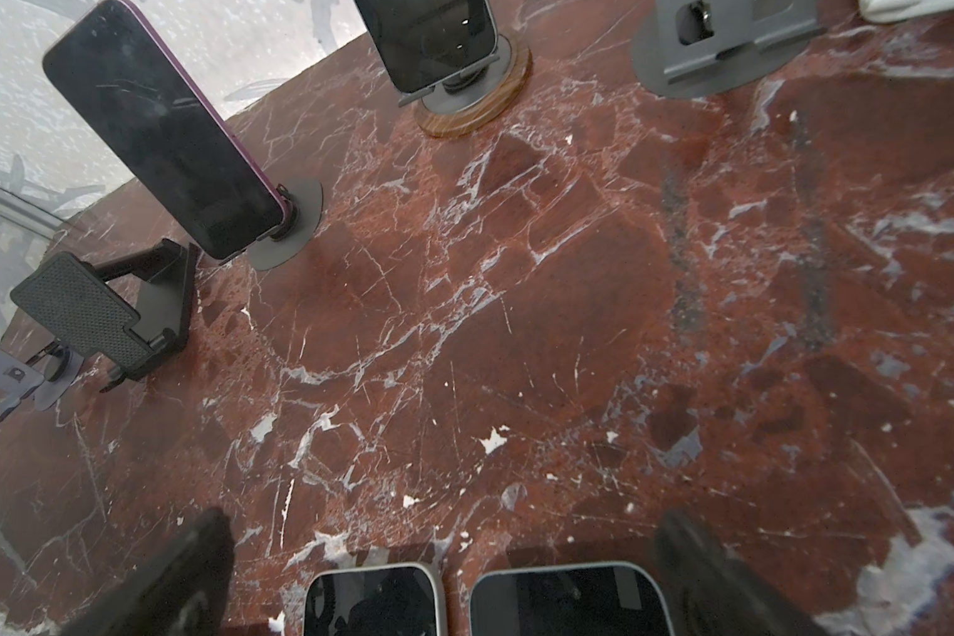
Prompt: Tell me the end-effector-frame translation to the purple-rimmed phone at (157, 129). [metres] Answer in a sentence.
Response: In the gripper frame, the offset from the fingertips to the purple-rimmed phone at (157, 129) is 0.172 m to the left, 0.050 m up and 0.220 m forward.

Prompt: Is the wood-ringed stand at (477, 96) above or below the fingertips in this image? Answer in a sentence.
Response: The wood-ringed stand at (477, 96) appears above the fingertips in the image.

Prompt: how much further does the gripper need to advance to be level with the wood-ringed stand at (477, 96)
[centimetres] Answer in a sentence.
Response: The fingertips would come level with the wood-ringed stand at (477, 96) after a forward move of 25.6 cm.

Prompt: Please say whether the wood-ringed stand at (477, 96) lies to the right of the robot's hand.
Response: Yes

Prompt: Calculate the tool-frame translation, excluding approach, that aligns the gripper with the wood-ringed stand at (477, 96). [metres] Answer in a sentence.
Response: Aligning the claw with the wood-ringed stand at (477, 96) in the tool frame takes 0.031 m to the right and 0.065 m up.

